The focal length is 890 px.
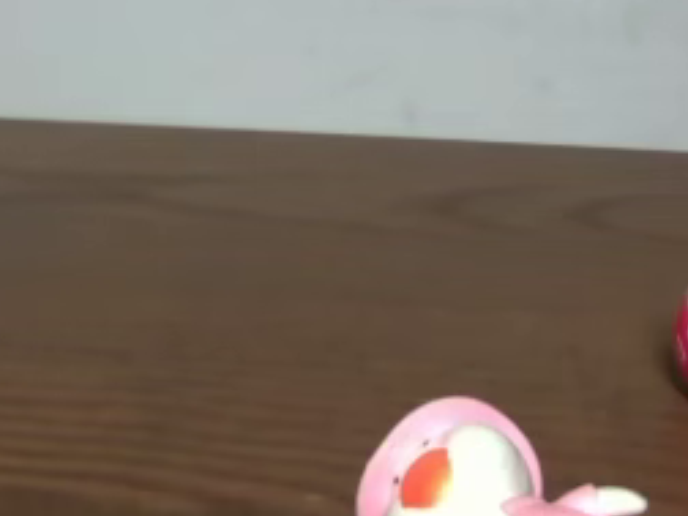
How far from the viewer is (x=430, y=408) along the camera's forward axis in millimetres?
293

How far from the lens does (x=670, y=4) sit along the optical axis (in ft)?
1.753

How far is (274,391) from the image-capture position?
1.269 feet

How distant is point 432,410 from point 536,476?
1.62 inches

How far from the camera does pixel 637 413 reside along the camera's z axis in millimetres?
360

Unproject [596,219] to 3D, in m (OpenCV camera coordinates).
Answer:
(0.148, -0.023, 0.506)

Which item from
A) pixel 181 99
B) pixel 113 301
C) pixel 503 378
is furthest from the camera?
pixel 181 99

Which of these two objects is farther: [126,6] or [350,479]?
[126,6]

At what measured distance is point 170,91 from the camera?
62.3 centimetres

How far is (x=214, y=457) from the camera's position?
353mm

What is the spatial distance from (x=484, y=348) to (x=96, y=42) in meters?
0.354

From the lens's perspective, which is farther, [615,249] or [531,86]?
[531,86]

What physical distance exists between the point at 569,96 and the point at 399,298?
220 mm

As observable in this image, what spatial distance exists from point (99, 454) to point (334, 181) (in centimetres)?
25.5

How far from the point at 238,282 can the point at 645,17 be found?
303 mm

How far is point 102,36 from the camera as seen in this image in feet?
1.997

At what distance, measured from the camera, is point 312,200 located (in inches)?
21.33

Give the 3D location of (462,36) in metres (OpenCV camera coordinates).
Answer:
(0.077, -0.142, 0.569)

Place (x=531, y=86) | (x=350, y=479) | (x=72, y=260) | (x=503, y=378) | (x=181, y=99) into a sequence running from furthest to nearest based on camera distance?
(x=181, y=99) → (x=531, y=86) → (x=72, y=260) → (x=503, y=378) → (x=350, y=479)

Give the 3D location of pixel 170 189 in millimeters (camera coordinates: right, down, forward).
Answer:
(-101, -41, 558)

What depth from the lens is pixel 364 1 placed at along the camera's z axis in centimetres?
56.7

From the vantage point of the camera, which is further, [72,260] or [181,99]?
[181,99]

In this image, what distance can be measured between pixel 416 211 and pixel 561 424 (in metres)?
0.197
